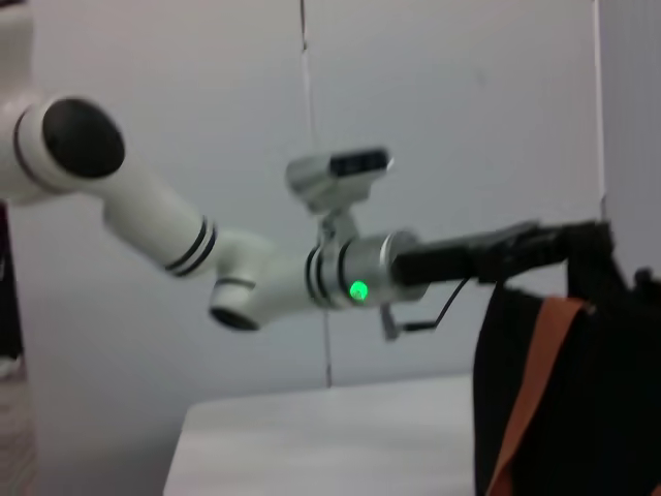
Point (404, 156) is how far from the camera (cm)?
Point (404, 156) sits about 81.8 centimeters away.
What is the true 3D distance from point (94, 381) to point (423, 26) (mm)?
625 millimeters
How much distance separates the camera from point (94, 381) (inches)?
32.4 inches.
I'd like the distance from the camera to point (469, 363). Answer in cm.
Roughly 87.6 centimeters.
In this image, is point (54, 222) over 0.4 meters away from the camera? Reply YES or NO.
YES
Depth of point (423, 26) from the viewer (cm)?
Depth: 80.0 centimeters.
